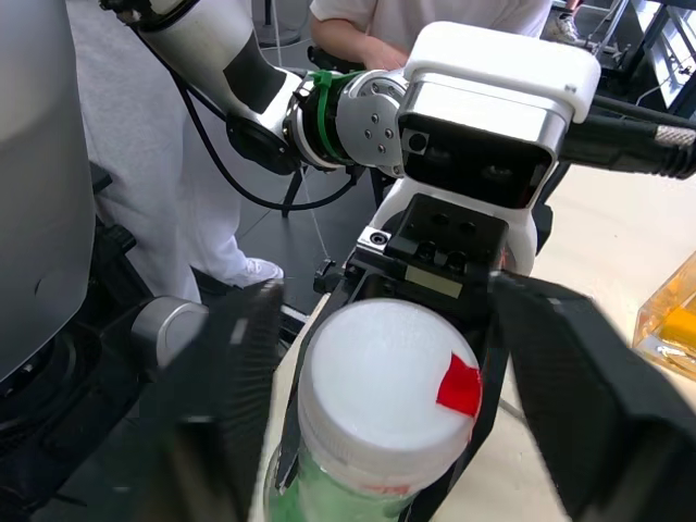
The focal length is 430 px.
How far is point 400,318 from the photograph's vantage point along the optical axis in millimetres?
99

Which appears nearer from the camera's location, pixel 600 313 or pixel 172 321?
pixel 600 313

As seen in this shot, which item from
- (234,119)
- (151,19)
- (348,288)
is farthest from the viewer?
(234,119)

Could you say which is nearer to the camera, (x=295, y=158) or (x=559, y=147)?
(x=559, y=147)

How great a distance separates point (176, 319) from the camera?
1.499 feet

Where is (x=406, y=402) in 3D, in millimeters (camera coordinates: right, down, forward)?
(12, 29, 86)

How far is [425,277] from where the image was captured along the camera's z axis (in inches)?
5.10

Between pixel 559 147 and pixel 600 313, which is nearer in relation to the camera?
pixel 600 313

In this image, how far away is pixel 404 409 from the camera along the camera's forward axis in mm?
85

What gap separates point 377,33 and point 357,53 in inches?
2.91

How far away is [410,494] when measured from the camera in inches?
3.59

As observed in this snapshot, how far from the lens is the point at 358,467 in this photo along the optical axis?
8.4 cm

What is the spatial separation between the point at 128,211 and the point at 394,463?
73.2 cm

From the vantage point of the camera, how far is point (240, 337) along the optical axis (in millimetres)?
75

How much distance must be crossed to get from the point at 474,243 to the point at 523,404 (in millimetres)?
58

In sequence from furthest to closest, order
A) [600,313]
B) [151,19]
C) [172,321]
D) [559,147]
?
[172,321]
[151,19]
[559,147]
[600,313]

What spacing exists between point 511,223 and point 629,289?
314 mm

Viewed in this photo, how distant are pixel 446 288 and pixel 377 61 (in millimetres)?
864

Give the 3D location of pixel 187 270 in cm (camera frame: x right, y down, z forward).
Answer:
(-32.2, 2.5, 85.5)

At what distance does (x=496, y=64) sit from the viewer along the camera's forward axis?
0.105 meters

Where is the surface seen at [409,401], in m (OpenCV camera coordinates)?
(0.012, 0.029, 0.086)

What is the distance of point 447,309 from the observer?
12.6 cm

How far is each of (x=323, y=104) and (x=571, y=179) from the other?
33.9 cm
